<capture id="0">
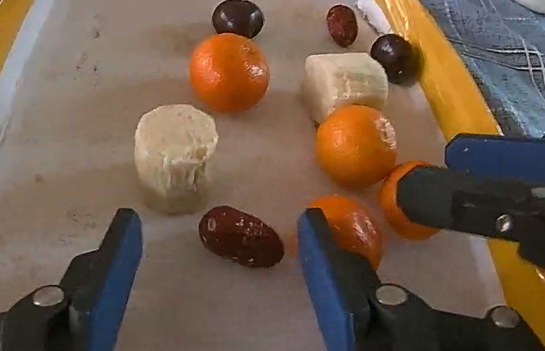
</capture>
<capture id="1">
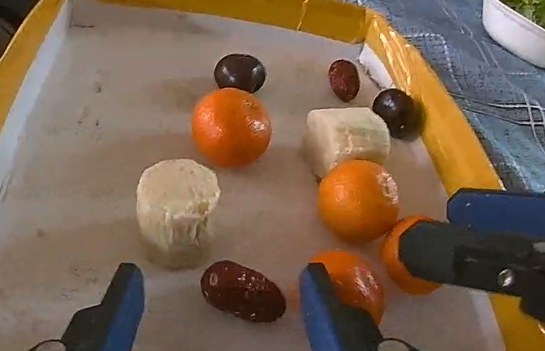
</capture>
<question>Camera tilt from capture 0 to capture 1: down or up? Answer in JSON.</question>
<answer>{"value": "up"}</answer>
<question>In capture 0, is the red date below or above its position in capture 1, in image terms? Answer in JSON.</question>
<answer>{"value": "above"}</answer>
